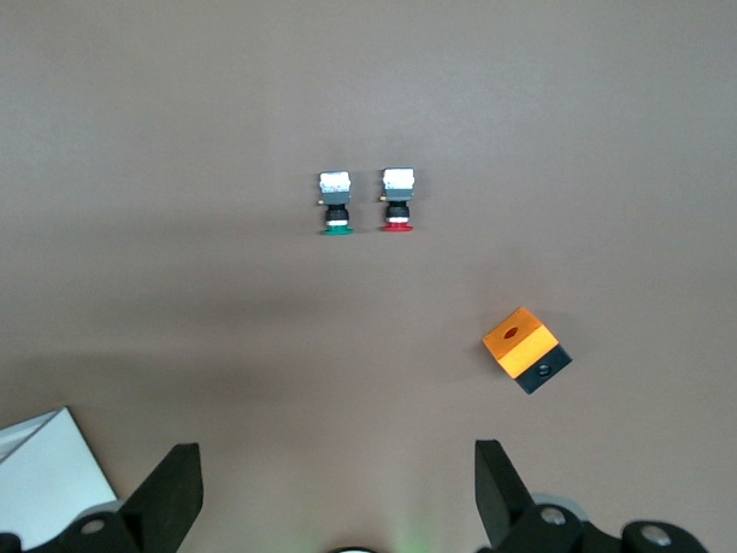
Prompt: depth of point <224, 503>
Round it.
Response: Around 70 centimeters.

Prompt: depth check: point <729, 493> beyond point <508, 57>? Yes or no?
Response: Yes.

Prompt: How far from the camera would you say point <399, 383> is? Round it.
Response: Around 66 centimeters.

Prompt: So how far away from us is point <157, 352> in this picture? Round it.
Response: Around 64 centimeters.

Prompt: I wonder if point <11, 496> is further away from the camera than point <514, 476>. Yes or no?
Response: Yes.

